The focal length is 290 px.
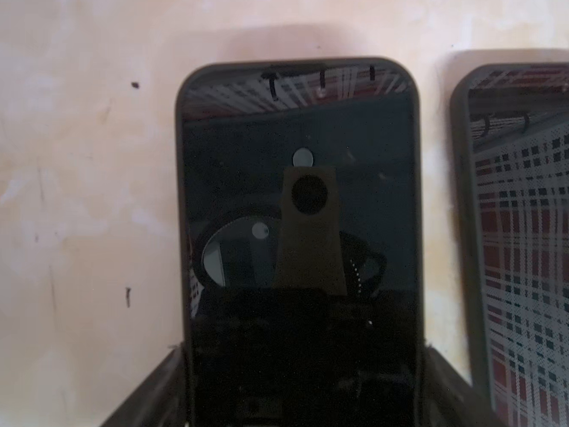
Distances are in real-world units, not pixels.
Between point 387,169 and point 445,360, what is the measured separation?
0.055m

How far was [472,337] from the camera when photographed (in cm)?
10.5

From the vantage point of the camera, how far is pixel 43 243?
0.109 m

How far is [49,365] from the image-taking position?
0.107 meters

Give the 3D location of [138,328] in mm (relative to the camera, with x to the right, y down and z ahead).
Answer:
(-51, 38, 108)

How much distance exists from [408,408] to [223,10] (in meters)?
0.149

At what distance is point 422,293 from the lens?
9.0 cm

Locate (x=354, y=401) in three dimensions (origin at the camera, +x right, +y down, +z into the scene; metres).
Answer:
(0.022, 0.055, 0.091)

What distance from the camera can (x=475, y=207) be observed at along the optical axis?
10.2 centimetres

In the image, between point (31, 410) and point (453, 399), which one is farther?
point (31, 410)

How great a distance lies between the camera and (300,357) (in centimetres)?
9.1

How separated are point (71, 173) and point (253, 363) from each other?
0.090 meters

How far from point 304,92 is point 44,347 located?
120 millimetres

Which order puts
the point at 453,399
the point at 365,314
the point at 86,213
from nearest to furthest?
the point at 453,399 → the point at 365,314 → the point at 86,213

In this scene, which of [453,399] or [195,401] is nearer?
[453,399]

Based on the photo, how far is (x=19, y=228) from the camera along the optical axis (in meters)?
0.109

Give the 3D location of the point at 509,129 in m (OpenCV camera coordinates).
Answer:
(0.086, -0.030, 0.103)

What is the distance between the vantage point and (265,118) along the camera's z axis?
0.087 m

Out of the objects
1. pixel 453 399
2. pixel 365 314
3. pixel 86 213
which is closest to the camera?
pixel 453 399

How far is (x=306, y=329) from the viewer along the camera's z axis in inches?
3.58

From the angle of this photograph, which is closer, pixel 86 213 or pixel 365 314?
pixel 365 314

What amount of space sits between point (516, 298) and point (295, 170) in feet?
0.303

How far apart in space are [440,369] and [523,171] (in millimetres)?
76
